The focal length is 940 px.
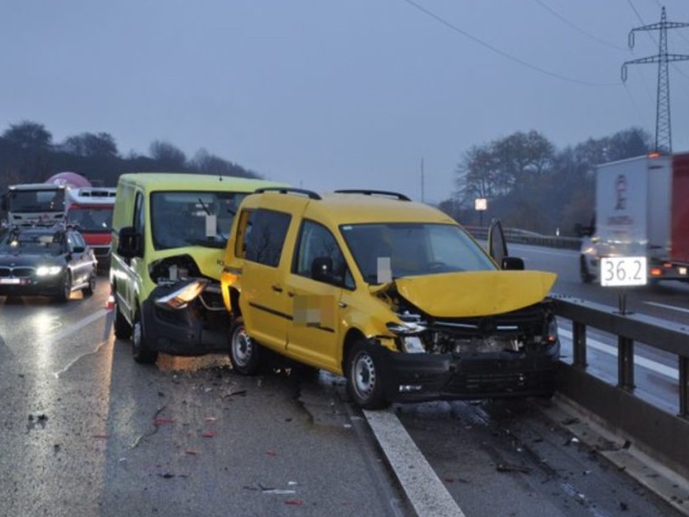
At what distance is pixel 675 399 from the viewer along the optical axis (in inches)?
343

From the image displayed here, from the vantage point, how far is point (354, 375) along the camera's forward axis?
805 centimetres

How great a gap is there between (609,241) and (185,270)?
15.9 metres

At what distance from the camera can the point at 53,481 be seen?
598cm

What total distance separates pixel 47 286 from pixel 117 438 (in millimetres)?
12297

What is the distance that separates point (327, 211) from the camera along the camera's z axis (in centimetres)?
903

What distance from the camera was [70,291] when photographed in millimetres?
19335

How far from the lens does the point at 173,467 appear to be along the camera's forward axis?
21.0 ft

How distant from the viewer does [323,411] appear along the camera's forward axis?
8.32 m

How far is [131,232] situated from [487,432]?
5483 mm

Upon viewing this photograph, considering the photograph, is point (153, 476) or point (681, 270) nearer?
point (153, 476)

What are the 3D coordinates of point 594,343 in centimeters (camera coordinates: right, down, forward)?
(346, 117, 1302)

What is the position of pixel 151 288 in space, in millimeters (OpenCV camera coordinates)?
(-2194, 341, 10624)

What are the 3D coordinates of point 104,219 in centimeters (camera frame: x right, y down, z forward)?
(-806, -131, 3126)

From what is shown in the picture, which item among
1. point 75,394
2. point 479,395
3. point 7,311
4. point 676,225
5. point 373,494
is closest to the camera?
point 373,494

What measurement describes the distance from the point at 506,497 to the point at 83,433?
342 centimetres

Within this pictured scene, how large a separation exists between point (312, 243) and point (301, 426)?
2046 millimetres

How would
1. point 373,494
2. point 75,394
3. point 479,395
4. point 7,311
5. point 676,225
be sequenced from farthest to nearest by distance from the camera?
point 676,225 → point 7,311 → point 75,394 → point 479,395 → point 373,494

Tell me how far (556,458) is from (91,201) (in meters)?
26.8

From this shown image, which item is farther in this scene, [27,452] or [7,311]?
[7,311]

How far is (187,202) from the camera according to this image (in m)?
11.8

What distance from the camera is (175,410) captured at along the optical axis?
834cm

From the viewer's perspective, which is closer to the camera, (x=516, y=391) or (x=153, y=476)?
(x=153, y=476)
